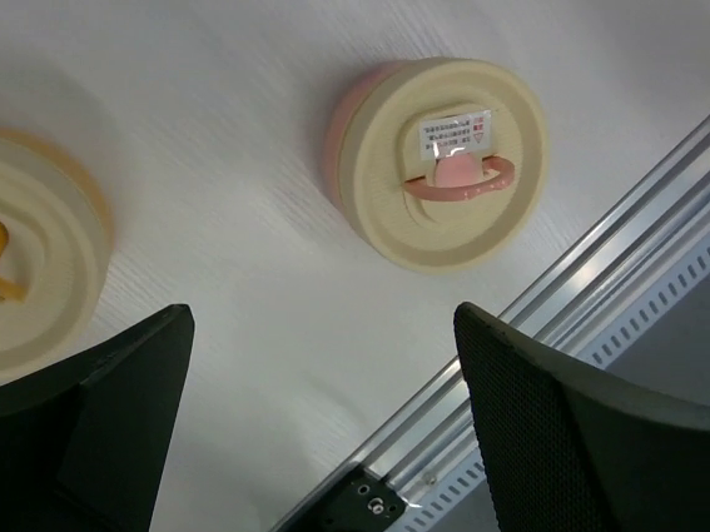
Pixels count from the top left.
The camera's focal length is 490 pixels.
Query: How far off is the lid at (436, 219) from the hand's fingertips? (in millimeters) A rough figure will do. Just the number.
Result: 139
